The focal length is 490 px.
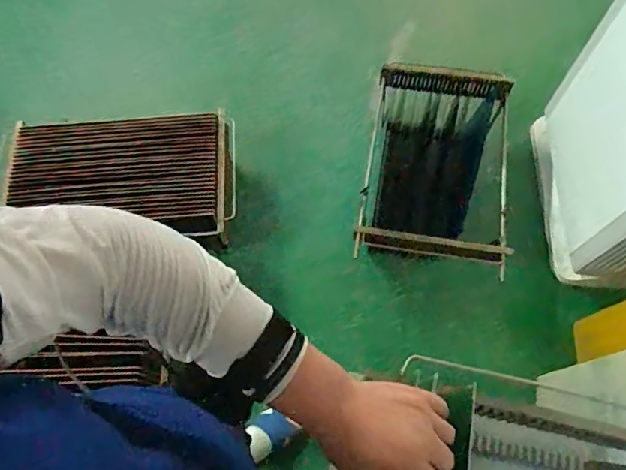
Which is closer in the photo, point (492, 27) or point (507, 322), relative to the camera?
point (507, 322)

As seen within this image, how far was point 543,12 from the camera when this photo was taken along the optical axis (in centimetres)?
199.5

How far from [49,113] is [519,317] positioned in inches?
78.28

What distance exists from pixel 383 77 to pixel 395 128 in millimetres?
169

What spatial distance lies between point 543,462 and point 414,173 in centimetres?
98.7

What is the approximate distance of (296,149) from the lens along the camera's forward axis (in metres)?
1.741

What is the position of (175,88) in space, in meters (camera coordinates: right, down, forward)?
(-0.571, -0.606, 2.036)

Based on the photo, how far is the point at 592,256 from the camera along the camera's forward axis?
1304 mm

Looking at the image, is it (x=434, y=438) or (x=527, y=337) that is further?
(x=527, y=337)

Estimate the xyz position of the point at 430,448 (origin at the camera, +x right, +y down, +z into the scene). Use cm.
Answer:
(10.5, 19.0, 43.7)

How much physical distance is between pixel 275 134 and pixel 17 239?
153.3cm

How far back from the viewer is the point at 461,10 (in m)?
2.142

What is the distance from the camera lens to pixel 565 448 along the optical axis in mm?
842

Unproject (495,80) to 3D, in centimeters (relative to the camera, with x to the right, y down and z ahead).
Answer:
(55.8, -47.1, 150.0)

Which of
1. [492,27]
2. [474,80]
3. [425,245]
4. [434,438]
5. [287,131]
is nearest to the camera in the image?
[434,438]

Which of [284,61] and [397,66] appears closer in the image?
[397,66]

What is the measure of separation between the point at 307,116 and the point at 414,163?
43.6 cm

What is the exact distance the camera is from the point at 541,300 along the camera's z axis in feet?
4.880

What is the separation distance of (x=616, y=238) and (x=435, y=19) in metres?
1.348

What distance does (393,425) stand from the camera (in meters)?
0.422

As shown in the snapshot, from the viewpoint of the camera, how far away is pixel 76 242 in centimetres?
32.1

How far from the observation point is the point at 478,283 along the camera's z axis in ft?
4.951

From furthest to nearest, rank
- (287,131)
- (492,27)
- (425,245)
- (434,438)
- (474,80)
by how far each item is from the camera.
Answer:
(492,27), (287,131), (474,80), (425,245), (434,438)
